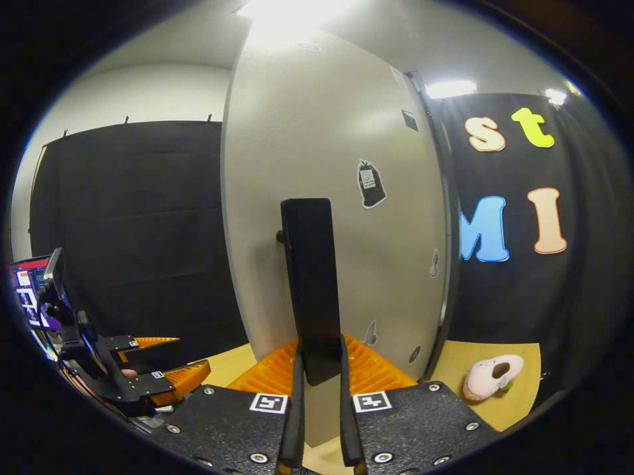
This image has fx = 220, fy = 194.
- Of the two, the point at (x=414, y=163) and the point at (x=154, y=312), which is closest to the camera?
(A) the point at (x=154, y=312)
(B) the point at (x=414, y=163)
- B
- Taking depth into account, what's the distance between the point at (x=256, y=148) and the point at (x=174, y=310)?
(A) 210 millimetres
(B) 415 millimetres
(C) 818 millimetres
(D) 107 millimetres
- C
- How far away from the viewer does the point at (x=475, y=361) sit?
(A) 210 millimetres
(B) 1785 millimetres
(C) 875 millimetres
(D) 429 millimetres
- D
